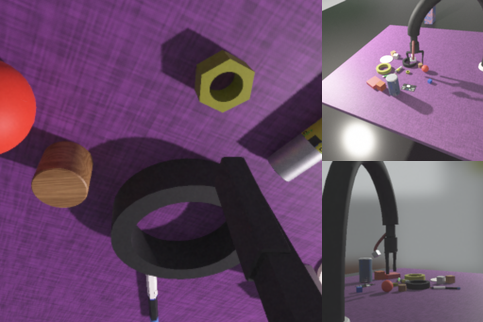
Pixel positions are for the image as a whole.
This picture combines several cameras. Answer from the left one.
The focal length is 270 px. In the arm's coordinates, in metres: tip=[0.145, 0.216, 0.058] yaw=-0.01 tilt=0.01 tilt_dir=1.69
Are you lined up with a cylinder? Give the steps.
Cylinder: pixel (62, 175)
Spot straight below the gripper: (113, 83)
Error right in the image ≈ -0.028 m
Error up in the image ≈ -0.045 m
Image right, in the arm's axes = (cos(yaw), sin(yaw)) = (cos(-0.01), sin(-0.01)) = (1.000, -0.010)
Image up, in the arm's axes = (-sin(yaw), cos(yaw)) = (0.010, 1.000)
Move = error right * image right + error up * image up = -0.028 * (1.000, -0.010) + (-0.045) * (0.010, 1.000) = (-0.028, -0.045) m
Target = tip + move = (0.145, 0.216) + (-0.028, -0.045) = (0.117, 0.171) m
Distance to move = sqrt((-0.028)^2 + (-0.045)^2) = 0.053 m
Lined up (within 0.02 m)? 0.053 >= 0.02, so no
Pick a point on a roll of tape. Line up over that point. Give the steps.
Roll of tape: pixel (161, 193)
Spot straight below the gripper: (113, 83)
Error right in the image ≈ 0.029 m
Error up in the image ≈ -0.060 m
Image right, in the arm's axes = (cos(yaw), sin(yaw)) = (cos(-0.01), sin(-0.01)) = (1.000, -0.010)
Image up, in the arm's axes = (-sin(yaw), cos(yaw)) = (0.010, 1.000)
Move = error right * image right + error up * image up = 0.029 * (1.000, -0.010) + (-0.060) * (0.010, 1.000) = (0.028, -0.060) m
Target = tip + move = (0.145, 0.216) + (0.028, -0.060) = (0.173, 0.156) m
Distance to move = sqrt(0.028^2 + (-0.060)^2) = 0.066 m
Lined up before the move (within 0.02 m)? 0.066 >= 0.02, so no
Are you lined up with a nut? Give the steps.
Nut: pixel (229, 92)
Spot straight below the gripper: (113, 83)
Error right in the image ≈ 0.062 m
Error up in the image ≈ -0.001 m
Image right, in the arm's axes = (cos(yaw), sin(yaw)) = (cos(-0.01), sin(-0.01)) = (1.000, -0.010)
Image up, in the arm's axes = (-sin(yaw), cos(yaw)) = (0.010, 1.000)
Move = error right * image right + error up * image up = 0.062 * (1.000, -0.010) + (-0.001) * (0.010, 1.000) = (0.062, -0.002) m
Target = tip + move = (0.145, 0.216) + (0.062, -0.002) = (0.207, 0.214) m
Distance to move = sqrt(0.062^2 + (-0.002)^2) = 0.062 m
Lined up (within 0.02 m)? 0.062 >= 0.02, so no
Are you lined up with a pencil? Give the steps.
Pencil: pixel (152, 299)
Spot straight below the gripper: (113, 83)
Error right in the image ≈ 0.034 m
Error up in the image ≈ -0.225 m
Image right, in the arm's axes = (cos(yaw), sin(yaw)) = (cos(-0.01), sin(-0.01)) = (1.000, -0.010)
Image up, in the arm's axes = (-sin(yaw), cos(yaw)) = (0.010, 1.000)
Move = error right * image right + error up * image up = 0.034 * (1.000, -0.010) + (-0.225) * (0.010, 1.000) = (0.032, -0.225) m
Target = tip + move = (0.145, 0.216) + (0.032, -0.225) = (0.177, -0.009) m
Distance to move = sqrt(0.032^2 + (-0.225)^2) = 0.227 m
Lined up (within 0.02 m)? 0.227 >= 0.02, so no
